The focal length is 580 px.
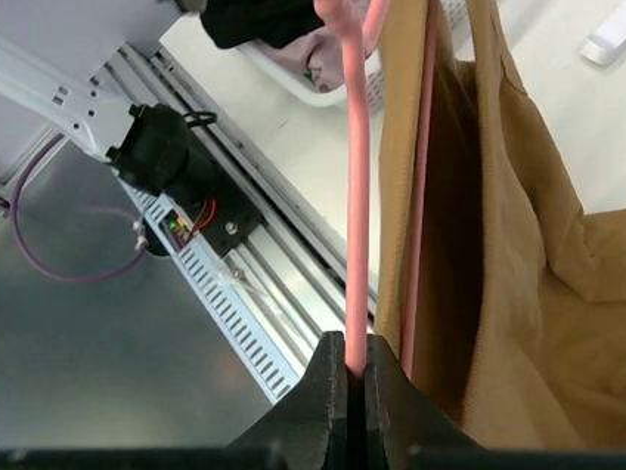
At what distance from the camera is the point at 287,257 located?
0.639 metres

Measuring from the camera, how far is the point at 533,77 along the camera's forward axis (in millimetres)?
576

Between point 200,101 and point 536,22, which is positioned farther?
point 200,101

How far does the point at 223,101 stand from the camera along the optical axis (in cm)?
76.2

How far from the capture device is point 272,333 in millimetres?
616

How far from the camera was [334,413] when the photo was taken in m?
0.089

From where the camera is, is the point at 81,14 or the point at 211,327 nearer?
the point at 211,327

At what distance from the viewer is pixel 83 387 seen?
0.713m

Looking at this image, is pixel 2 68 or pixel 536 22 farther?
pixel 536 22

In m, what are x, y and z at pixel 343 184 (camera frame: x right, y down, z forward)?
(0.034, -0.055, 0.636)

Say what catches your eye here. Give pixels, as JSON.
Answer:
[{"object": "pink wire hanger", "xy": [356, 185]}]

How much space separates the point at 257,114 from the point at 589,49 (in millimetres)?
384

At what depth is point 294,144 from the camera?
2.252ft

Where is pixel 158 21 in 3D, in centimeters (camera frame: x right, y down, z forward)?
(-23.0, -32.0, 90.5)

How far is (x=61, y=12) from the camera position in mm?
819

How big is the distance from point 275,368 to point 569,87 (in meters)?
0.409

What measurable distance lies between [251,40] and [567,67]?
1.064 feet

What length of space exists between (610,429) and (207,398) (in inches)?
15.82
